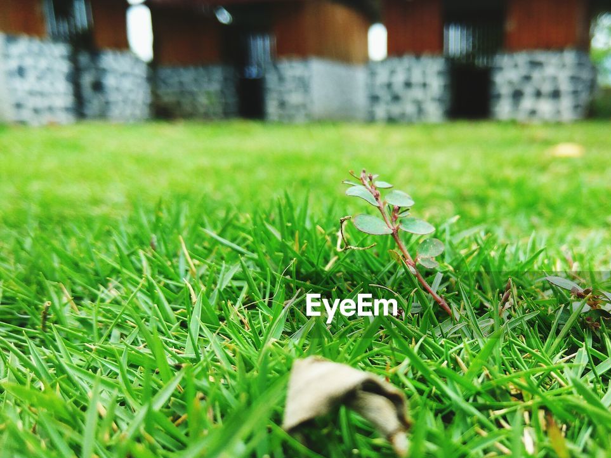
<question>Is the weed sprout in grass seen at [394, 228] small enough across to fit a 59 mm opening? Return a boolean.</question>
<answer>true</answer>
